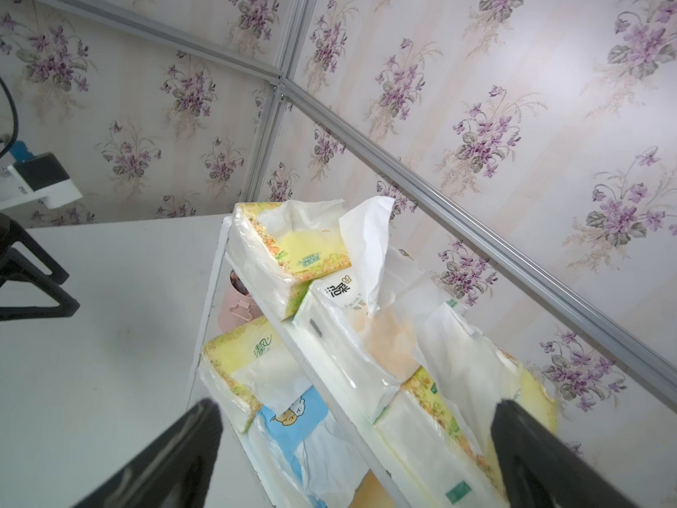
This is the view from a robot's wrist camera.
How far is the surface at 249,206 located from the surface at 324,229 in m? Estimated: 0.067 m.
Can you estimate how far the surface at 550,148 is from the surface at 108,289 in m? It's about 0.821 m.
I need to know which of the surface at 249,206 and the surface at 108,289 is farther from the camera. The surface at 108,289 is farther.
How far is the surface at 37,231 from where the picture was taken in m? I'd say 0.592 m.
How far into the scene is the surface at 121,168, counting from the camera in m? Roughly 0.685 m.
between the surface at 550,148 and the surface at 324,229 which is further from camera The surface at 550,148 is further.
